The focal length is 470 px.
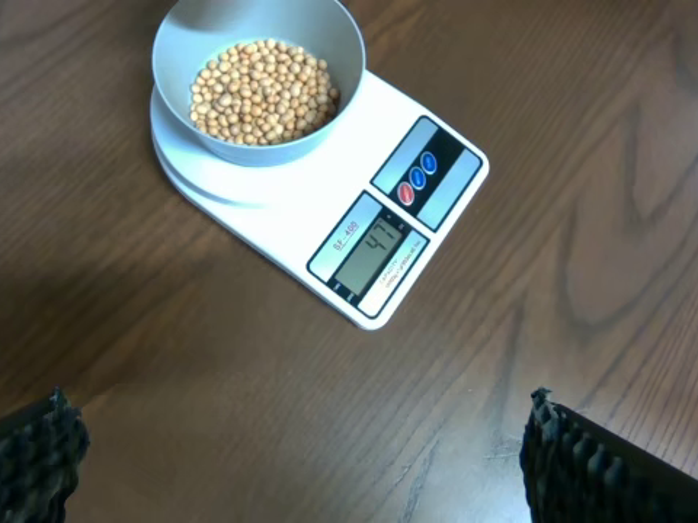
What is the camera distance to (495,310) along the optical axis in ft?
1.075

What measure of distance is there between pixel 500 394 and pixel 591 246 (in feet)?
0.421

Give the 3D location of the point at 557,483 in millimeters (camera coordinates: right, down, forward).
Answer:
(38, 41, 91)

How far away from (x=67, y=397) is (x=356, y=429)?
17.9 centimetres

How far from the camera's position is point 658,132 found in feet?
1.277

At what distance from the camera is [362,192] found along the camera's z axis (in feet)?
1.035

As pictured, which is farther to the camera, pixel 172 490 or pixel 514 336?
pixel 514 336

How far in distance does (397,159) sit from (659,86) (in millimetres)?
242

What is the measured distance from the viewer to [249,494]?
273mm

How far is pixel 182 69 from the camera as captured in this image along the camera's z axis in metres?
0.284

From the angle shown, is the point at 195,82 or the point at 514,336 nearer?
the point at 195,82

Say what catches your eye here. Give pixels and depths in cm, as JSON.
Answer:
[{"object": "bowl", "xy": [176, 58], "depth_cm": 27.5}]

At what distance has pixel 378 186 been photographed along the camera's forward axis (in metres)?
0.319

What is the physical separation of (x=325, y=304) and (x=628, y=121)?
0.929ft

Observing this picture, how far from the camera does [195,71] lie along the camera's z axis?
0.296 metres

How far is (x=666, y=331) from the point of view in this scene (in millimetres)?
341

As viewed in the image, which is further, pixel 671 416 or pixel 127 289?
pixel 671 416

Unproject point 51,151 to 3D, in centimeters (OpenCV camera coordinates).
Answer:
(-21.2, -7.9, 31.8)
